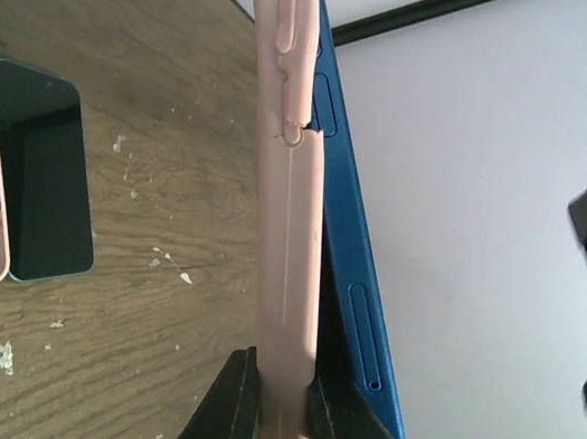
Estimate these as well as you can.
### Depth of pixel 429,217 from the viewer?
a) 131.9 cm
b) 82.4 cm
b) 82.4 cm

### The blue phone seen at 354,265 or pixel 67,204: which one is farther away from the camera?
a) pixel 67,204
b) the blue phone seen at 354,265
a) pixel 67,204

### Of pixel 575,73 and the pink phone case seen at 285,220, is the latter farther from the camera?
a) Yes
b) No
b) No

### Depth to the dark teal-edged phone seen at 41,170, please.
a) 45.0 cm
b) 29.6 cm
b) 29.6 cm

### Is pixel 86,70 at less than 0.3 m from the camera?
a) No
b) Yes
a) No

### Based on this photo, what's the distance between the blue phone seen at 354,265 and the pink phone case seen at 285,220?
1.9 cm

